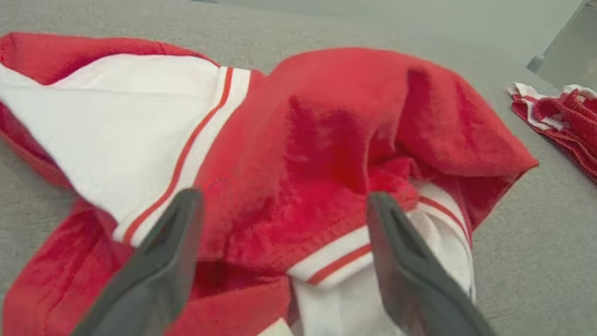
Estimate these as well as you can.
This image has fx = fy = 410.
[request] Which has the lower depth value, the point at (476, 145) or the point at (253, 123)?
A: the point at (476, 145) B: the point at (253, 123)
[reply] B
[request] Compute the depth of the garment at pixel (321, 137) in camera coordinates.
A: 17 centimeters B: 9 centimeters
[reply] A
[request] Compute the depth of the point at (397, 220) in camera coordinates.
A: 35 centimeters B: 9 centimeters C: 68 centimeters D: 18 centimeters
[reply] B
